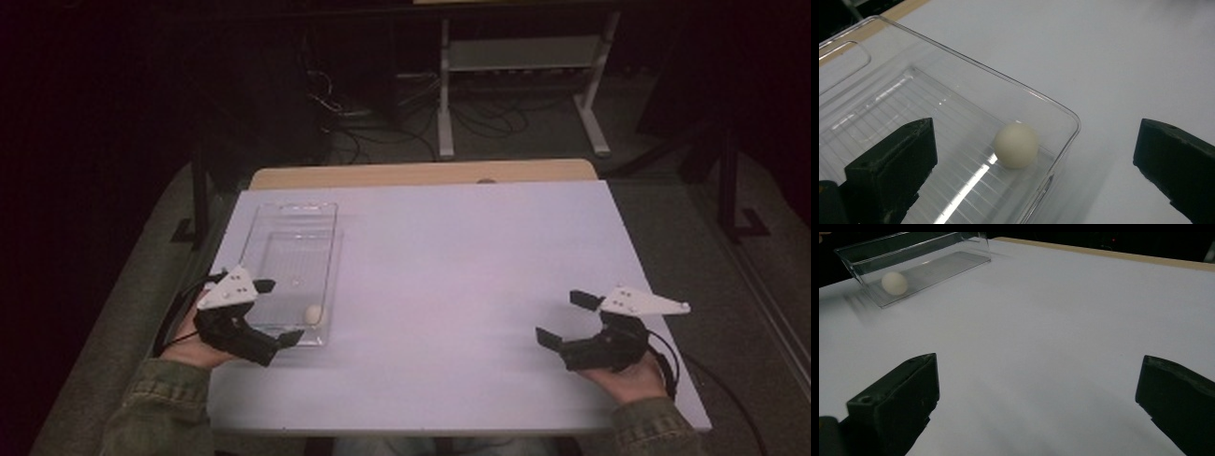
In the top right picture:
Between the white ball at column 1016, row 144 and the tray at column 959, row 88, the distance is 5.3 inches.
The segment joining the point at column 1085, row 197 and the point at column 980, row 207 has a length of 3.8 inches.
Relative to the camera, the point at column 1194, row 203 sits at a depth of 2.6 inches.
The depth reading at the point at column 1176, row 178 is 2.8 inches.
